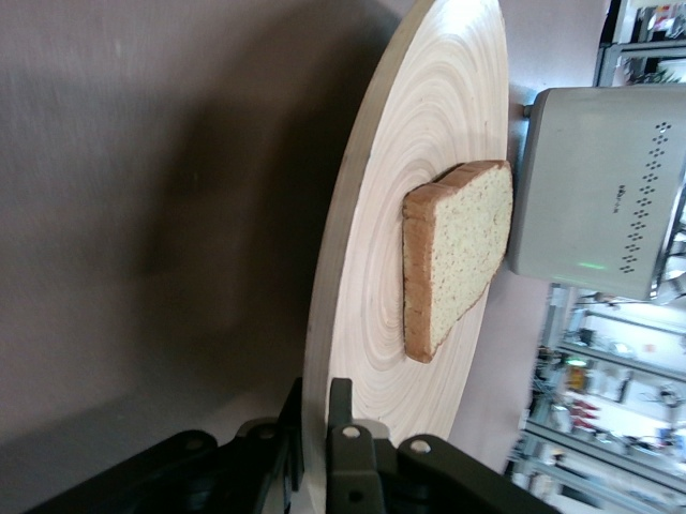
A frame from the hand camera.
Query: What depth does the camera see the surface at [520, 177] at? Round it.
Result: 54 centimetres.
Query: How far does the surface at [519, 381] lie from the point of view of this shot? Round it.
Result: 101 centimetres.
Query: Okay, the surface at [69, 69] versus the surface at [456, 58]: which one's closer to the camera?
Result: The surface at [69, 69].
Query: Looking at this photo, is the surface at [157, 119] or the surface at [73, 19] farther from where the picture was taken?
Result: The surface at [157, 119].
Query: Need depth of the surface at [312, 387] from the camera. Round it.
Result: 12 centimetres.
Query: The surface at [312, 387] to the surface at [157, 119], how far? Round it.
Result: 9 centimetres.
